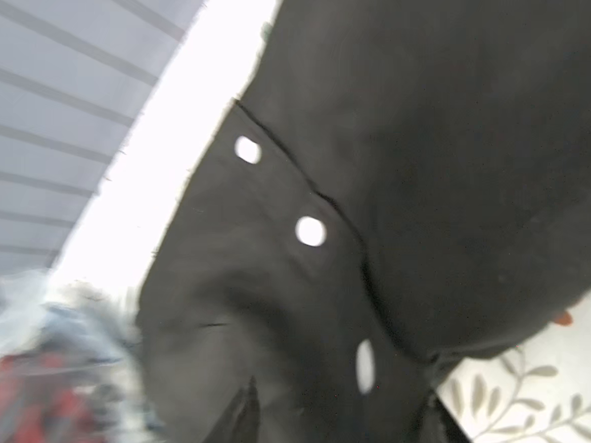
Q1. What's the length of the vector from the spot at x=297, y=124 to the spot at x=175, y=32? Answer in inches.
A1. 9.8

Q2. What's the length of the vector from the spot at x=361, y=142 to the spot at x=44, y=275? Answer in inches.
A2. 20.3

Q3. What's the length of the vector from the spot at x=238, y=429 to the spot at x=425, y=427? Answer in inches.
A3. 1.7

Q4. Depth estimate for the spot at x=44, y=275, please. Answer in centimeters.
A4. 50.8

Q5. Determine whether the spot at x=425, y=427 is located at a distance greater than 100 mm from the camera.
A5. no

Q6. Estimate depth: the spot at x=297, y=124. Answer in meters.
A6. 0.180

